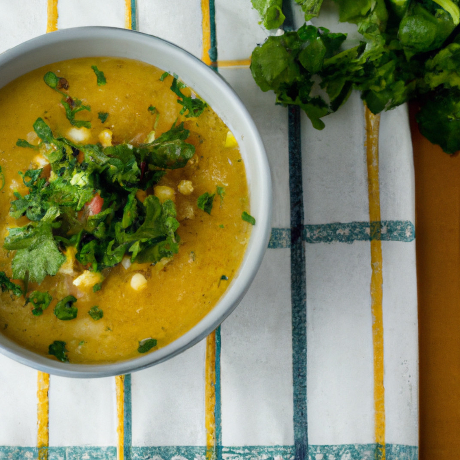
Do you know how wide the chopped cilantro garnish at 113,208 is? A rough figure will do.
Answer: 9 cm
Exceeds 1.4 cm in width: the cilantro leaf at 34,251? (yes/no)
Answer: Yes
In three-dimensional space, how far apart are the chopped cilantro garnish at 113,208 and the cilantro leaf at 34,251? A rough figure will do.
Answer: 4 cm
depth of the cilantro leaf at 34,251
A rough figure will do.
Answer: 33 cm
